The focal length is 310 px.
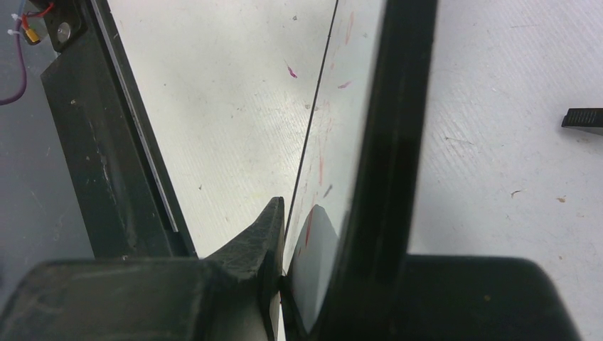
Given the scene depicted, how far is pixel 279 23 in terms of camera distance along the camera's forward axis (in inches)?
12.69

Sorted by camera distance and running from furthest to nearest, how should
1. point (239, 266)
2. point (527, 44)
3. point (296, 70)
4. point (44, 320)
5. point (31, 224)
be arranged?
point (31, 224) > point (296, 70) > point (527, 44) > point (239, 266) > point (44, 320)

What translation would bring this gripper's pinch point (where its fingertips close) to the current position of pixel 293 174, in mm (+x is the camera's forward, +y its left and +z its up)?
(163, 3, 14)

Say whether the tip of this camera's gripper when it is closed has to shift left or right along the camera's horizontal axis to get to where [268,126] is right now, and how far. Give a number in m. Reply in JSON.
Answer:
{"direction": "left", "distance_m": 0.029}

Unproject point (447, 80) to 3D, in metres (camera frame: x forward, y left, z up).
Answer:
(0.259, -0.125, 0.076)

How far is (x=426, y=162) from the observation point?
0.26 meters

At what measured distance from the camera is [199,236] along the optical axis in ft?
1.17

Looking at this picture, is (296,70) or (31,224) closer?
(296,70)

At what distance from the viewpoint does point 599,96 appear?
0.722 feet

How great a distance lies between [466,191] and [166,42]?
1.235 feet

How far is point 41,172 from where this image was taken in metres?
0.48

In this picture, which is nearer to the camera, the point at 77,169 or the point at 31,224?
the point at 77,169

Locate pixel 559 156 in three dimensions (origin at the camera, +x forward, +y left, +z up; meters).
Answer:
(0.228, -0.195, 0.010)

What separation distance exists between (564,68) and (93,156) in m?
0.53

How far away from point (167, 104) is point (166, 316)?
1.290ft

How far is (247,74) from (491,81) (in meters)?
0.23

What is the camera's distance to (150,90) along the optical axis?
15.47 inches

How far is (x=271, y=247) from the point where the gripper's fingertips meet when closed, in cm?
5.9

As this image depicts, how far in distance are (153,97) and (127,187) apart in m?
0.12

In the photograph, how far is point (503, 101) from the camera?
0.797ft

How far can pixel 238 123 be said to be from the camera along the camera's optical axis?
339 millimetres

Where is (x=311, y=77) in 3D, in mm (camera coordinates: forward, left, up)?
(308, -12, 93)

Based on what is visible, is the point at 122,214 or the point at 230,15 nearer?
the point at 230,15

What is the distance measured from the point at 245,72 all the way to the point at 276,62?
3.9cm

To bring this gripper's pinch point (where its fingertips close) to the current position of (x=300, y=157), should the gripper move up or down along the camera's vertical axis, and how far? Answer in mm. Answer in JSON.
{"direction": "up", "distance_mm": 31}

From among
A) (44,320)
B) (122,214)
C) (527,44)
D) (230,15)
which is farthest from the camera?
(122,214)

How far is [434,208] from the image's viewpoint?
0.855 ft
